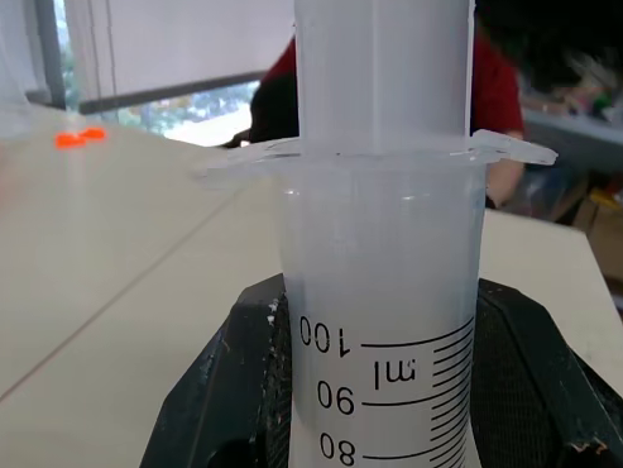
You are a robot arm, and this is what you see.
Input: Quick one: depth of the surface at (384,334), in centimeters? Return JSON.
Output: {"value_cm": 7.5}
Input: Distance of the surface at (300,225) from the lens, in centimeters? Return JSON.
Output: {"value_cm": 7.8}
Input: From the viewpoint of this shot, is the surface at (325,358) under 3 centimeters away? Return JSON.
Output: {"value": false}
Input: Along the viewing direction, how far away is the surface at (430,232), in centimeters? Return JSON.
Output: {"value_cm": 7.3}
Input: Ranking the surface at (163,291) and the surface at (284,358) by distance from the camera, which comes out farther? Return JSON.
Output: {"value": "surface at (163,291)"}
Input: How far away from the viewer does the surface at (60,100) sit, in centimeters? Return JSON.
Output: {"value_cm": 91.9}
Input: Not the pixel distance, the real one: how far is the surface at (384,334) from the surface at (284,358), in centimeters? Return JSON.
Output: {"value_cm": 1.7}
